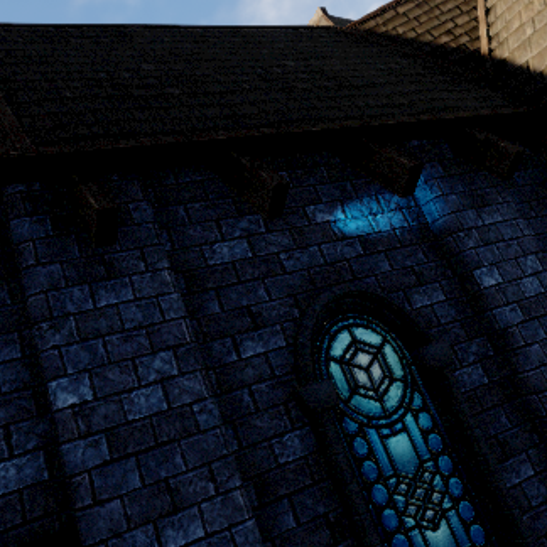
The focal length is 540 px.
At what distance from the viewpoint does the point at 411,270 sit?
5224mm

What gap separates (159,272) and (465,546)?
2982mm

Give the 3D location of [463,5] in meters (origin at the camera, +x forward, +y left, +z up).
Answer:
(8.06, -2.62, 3.81)

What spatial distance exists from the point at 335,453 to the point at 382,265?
1.78m

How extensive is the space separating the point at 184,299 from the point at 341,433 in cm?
152

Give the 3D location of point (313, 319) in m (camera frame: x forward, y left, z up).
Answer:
(4.35, -0.27, -0.35)

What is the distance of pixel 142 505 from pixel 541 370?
142 inches

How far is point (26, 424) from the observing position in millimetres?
3163

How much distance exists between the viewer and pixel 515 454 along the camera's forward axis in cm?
496

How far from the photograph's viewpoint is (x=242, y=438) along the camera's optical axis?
3.84 metres

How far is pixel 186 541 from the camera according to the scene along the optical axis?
321 centimetres

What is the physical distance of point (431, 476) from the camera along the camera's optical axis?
4.51m

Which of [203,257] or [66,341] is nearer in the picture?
[66,341]

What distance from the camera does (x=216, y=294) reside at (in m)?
4.16

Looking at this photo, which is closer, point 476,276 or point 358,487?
point 358,487

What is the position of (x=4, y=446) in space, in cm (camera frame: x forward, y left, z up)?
(306, 161, -104)

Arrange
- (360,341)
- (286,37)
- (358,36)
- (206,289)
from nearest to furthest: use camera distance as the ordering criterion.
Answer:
1. (206,289)
2. (360,341)
3. (286,37)
4. (358,36)

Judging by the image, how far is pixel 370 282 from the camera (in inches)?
195

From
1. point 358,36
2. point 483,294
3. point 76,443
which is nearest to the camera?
point 76,443

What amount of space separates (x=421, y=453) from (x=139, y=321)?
245 centimetres

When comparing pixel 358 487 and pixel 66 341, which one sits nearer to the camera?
pixel 66 341

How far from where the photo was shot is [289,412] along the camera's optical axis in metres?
4.09

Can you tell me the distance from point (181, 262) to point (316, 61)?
12.4 feet
